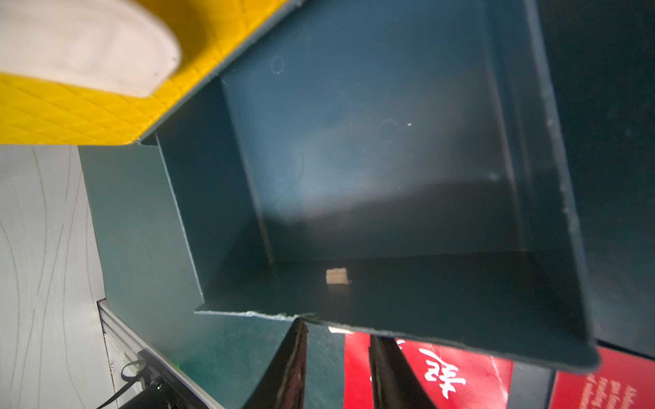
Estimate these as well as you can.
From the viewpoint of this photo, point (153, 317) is 35.7 cm away.
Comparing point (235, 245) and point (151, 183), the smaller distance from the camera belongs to point (235, 245).
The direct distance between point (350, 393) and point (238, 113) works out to 22.1 cm.
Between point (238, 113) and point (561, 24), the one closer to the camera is point (561, 24).
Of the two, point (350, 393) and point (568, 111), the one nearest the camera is point (568, 111).
